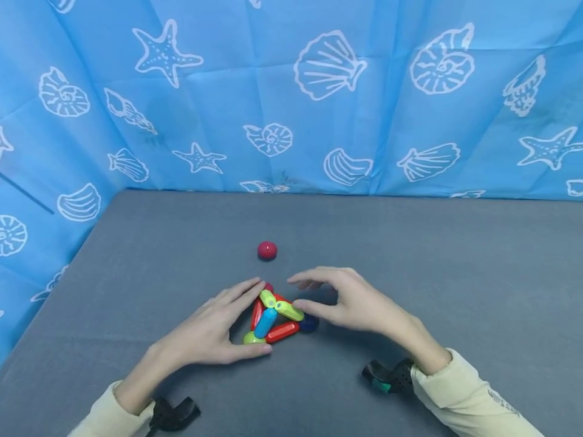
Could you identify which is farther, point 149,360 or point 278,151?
point 278,151

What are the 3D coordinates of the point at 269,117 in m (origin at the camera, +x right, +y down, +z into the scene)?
(-0.037, -0.188, 0.479)

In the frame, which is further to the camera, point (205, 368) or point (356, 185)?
point (356, 185)

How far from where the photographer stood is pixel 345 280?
1.201 ft

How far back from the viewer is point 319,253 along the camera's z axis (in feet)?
1.727

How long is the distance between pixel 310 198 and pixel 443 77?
1.057 ft

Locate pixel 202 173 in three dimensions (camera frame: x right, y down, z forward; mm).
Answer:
(-193, -107, 609)

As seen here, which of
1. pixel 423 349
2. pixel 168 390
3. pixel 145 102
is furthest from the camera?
pixel 145 102

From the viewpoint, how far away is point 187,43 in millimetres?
388

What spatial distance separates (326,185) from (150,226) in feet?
1.273

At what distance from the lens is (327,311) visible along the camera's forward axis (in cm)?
36.7

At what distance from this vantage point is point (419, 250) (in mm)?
514

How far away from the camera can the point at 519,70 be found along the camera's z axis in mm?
374

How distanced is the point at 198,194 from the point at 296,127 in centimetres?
29.8

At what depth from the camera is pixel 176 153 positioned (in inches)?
22.08

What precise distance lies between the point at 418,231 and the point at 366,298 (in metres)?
0.254

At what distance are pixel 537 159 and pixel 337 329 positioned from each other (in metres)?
0.443

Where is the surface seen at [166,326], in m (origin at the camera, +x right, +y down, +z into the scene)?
(-0.201, 0.192, 0.451)

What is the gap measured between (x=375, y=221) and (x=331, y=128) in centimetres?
21.2

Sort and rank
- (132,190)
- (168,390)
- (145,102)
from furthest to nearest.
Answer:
(132,190) → (145,102) → (168,390)

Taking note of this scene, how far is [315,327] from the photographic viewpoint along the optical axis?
429mm

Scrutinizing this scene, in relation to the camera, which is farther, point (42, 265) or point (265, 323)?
point (42, 265)

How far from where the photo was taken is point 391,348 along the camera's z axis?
0.401m
